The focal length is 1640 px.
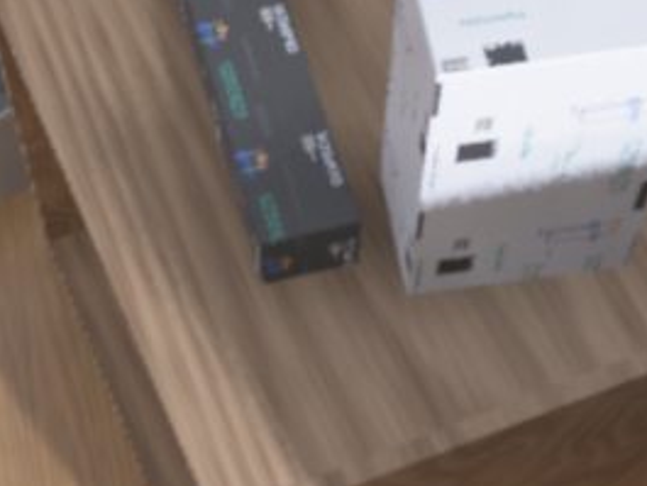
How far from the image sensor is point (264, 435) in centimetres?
68.6

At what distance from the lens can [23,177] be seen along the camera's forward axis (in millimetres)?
1064

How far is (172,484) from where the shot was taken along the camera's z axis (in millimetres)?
970

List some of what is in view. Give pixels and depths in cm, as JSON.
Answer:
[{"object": "box", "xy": [260, 89], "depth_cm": 72.5}]

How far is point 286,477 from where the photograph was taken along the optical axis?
67.7cm

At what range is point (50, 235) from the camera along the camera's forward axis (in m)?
1.041

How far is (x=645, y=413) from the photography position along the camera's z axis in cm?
74.9

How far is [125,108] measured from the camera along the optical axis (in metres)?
0.764

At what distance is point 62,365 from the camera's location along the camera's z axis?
1016mm
